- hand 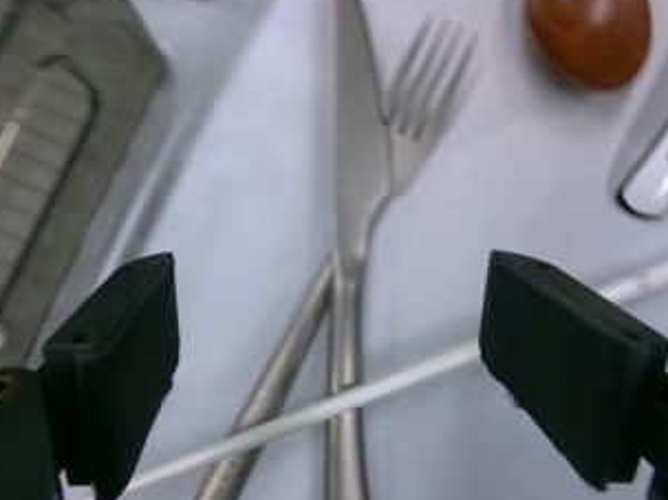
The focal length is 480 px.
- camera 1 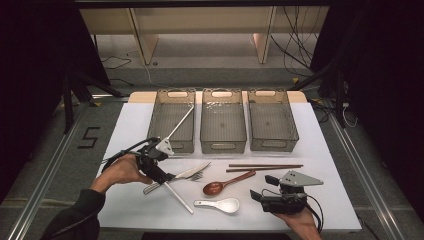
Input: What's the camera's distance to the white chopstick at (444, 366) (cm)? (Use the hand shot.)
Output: It's 17.0 centimetres away.
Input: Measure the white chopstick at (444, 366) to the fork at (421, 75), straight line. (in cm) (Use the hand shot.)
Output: That's roughly 10.8 centimetres.
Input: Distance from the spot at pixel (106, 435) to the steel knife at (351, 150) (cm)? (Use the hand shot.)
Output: It's about 12.7 centimetres.
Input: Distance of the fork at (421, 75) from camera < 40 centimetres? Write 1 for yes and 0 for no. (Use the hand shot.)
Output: 1
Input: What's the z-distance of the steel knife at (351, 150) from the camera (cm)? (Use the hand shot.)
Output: 17.0 centimetres from the camera.
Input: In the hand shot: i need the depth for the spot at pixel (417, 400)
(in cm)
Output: The depth is 16.9 centimetres.
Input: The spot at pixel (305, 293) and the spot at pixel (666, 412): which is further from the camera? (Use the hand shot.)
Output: The farther one is the spot at pixel (305, 293).
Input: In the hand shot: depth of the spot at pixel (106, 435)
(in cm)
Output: Estimated at 6.5 centimetres.
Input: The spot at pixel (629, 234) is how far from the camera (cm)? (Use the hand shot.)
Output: It's roughly 17.7 centimetres from the lens.
